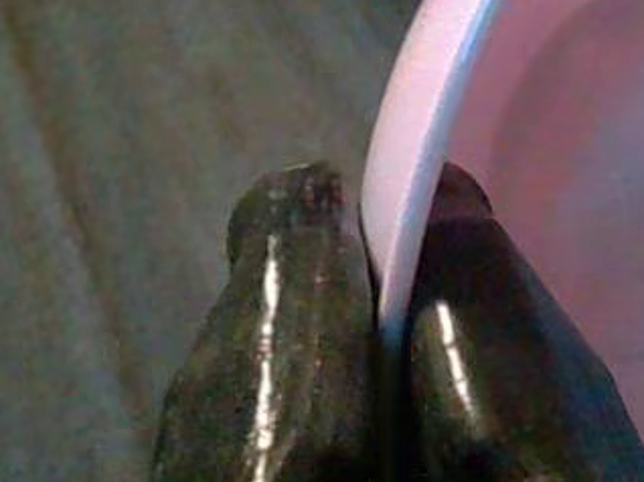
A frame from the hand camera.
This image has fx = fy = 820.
Give the 3D distance separating the point at <622, 248> and the point at <408, 470>.
A) 8.0 centimetres B) 0.9 centimetres C) 1.9 centimetres D) 3.9 centimetres
A)
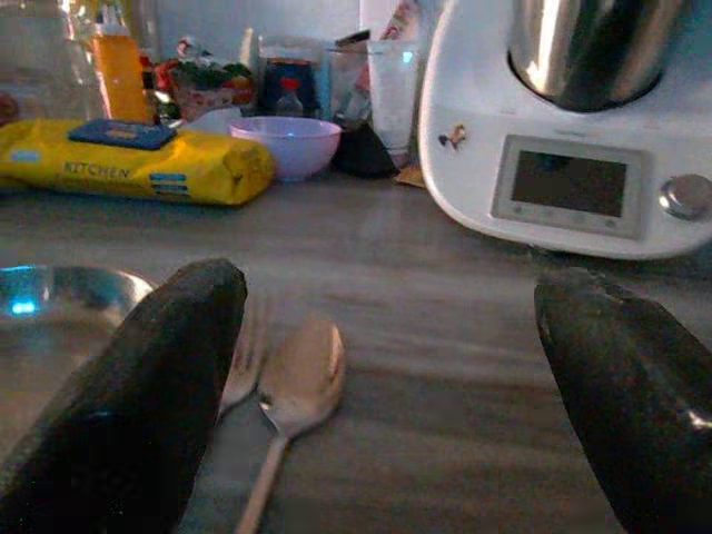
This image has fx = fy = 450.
Give the 3D distance separating the point at <317, 100> and the point at <654, 277>.
A) 27.4 centimetres B) 49.7 centimetres
B)
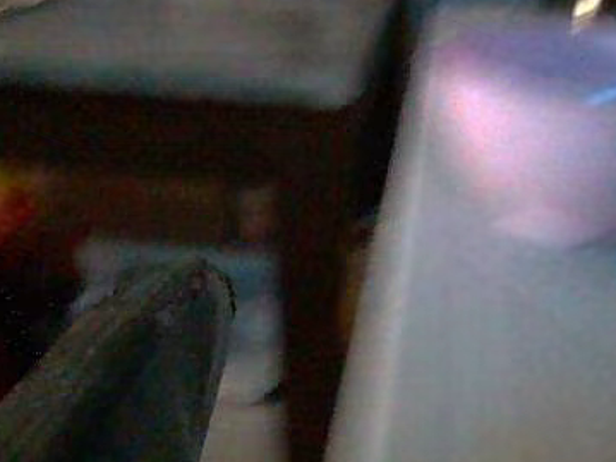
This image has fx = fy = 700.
Give the 3D distance separating the point at <59, 428> and the point at <210, 327>.
A) 4.9 centimetres B) 3.0 centimetres C) 1.9 centimetres
B)
